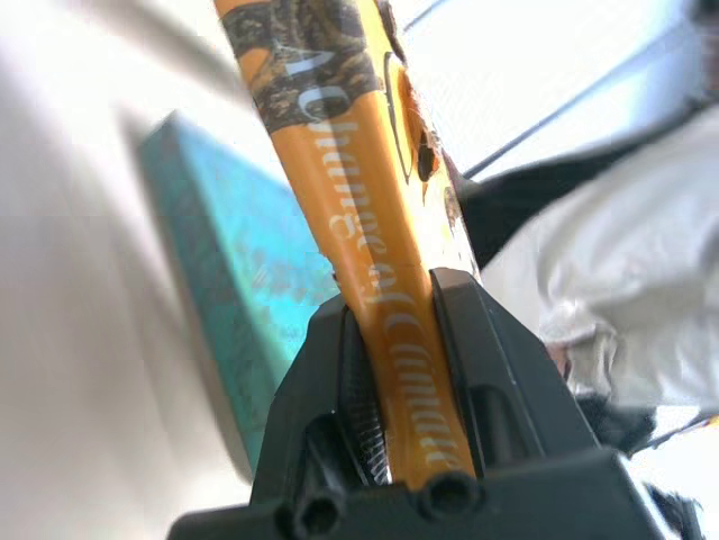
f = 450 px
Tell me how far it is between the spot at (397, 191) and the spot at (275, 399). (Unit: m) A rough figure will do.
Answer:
Approximately 0.04 m.
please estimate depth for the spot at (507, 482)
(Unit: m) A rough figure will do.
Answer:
Approximately 0.05 m.
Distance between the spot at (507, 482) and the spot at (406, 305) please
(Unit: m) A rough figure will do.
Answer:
Approximately 0.03 m.
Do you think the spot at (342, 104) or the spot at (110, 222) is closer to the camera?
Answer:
The spot at (342, 104).
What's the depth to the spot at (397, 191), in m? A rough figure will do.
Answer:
Approximately 0.07 m.
